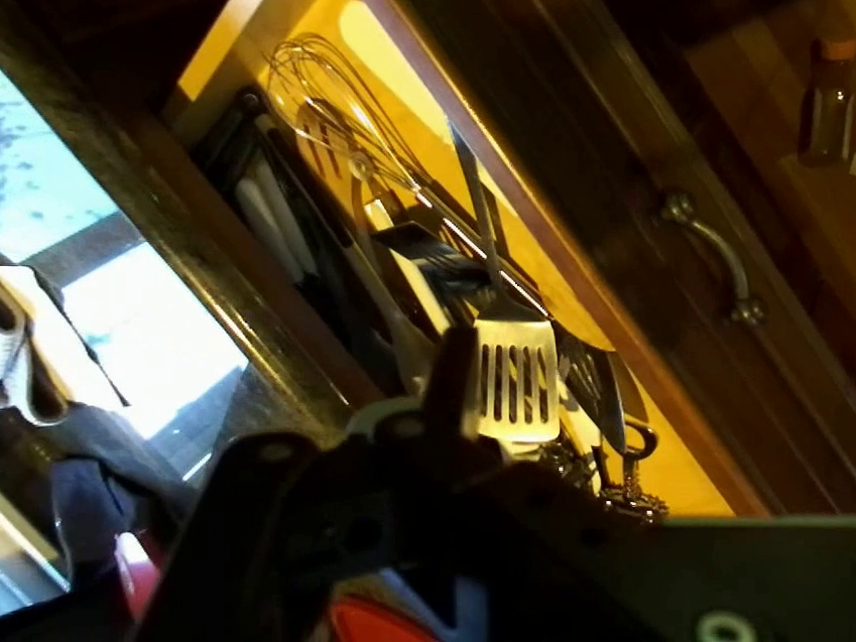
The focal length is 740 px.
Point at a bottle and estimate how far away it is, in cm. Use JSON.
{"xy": [836, 79], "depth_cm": 109.3}
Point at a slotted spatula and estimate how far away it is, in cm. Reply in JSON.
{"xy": [513, 391], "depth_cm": 57.2}
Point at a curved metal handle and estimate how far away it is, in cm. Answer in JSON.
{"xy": [679, 205], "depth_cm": 42.7}
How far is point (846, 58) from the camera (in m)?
1.073
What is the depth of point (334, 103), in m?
0.574
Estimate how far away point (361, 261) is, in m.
0.619
